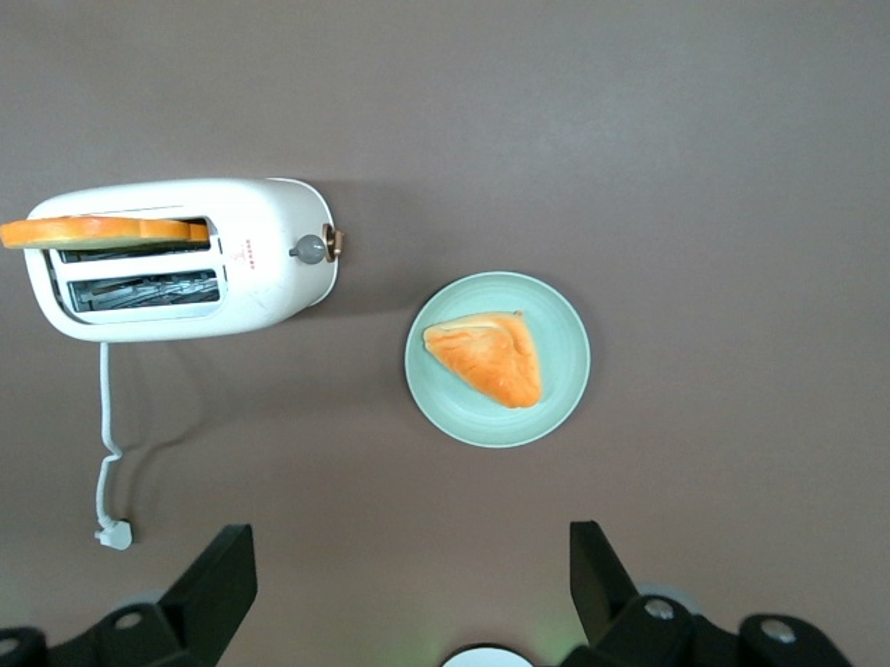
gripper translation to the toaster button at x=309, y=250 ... left 4 in / up 3 in / forward 12 in
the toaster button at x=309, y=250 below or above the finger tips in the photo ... above
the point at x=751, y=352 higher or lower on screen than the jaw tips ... higher
